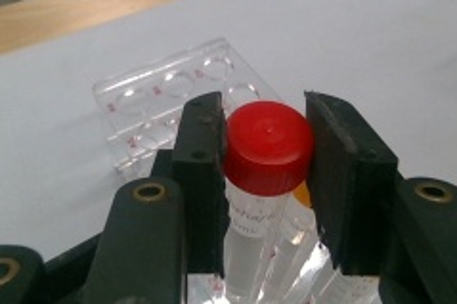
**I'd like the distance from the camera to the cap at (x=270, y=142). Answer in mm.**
93 millimetres

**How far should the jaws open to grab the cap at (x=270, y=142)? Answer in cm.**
1.9 centimetres

